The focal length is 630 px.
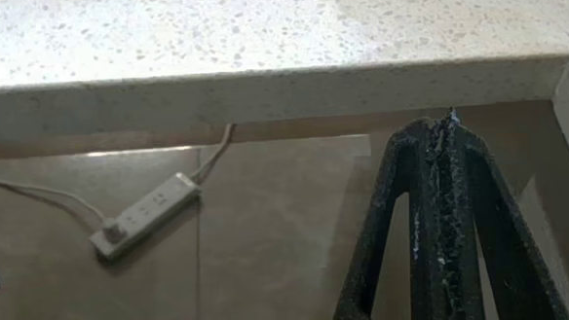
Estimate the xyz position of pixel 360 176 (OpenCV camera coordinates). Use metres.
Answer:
(0.159, 0.032, 1.278)

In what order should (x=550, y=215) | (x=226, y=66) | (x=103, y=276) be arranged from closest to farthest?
(x=226, y=66) → (x=550, y=215) → (x=103, y=276)

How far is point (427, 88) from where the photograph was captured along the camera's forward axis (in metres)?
0.318

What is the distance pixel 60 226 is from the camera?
1.253 metres

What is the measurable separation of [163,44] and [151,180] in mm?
1016

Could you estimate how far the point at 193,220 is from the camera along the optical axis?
48.94 inches

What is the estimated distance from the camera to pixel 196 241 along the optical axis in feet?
3.981

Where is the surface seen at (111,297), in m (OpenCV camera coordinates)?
(-0.299, 0.242, 1.158)

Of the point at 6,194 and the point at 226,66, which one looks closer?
the point at 226,66

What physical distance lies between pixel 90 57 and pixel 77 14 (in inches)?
1.27

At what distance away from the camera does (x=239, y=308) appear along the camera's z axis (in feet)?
3.702

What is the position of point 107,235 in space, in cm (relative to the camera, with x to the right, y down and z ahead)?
(-31.7, 13.9, 120.7)

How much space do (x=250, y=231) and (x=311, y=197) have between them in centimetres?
13.7

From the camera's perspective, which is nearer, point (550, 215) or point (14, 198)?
point (550, 215)

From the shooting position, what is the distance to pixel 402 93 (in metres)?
0.319

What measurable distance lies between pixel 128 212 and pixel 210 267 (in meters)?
0.191

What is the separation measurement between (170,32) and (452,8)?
146 mm

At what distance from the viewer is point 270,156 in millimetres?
1327

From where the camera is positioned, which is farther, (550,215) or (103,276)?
(103,276)

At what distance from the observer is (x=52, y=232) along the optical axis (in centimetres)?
124.4

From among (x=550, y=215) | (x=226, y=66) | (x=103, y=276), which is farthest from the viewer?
(x=103, y=276)

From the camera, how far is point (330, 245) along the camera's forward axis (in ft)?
3.900

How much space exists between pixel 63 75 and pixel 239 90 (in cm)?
7.9
